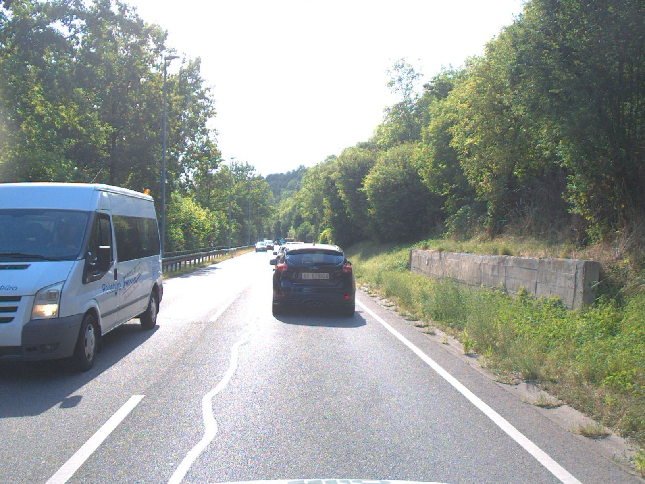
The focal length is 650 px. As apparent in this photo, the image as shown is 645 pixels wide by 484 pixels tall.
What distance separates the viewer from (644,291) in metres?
9.61

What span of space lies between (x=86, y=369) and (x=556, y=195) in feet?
44.6

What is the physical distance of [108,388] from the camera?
6667mm

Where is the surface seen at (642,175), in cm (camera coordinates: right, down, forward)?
(603, -120, 1244)

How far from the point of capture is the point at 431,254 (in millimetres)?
22622

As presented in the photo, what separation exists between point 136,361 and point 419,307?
24.8 feet

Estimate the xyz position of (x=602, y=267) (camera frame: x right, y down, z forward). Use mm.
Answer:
(4763, 409, 11206)

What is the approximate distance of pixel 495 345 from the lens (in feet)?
31.2

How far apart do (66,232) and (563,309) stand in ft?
27.4

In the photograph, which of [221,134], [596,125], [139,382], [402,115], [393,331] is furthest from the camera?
[221,134]

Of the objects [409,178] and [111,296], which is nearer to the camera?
[111,296]

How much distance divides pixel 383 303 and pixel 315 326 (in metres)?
5.09

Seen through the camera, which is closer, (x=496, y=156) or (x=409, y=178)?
(x=496, y=156)

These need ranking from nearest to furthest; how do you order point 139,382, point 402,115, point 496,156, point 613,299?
point 139,382 < point 613,299 < point 496,156 < point 402,115

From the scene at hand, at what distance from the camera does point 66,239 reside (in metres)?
11.2

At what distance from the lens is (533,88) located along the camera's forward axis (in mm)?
13642

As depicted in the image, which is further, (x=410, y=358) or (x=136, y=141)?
(x=136, y=141)

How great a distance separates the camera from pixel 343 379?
716 cm

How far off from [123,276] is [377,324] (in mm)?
4793

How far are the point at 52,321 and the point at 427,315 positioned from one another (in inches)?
288

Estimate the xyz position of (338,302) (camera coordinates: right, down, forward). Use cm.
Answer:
(32, 116, 1314)

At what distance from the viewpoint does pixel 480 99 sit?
2161 cm

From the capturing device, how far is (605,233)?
13830 mm
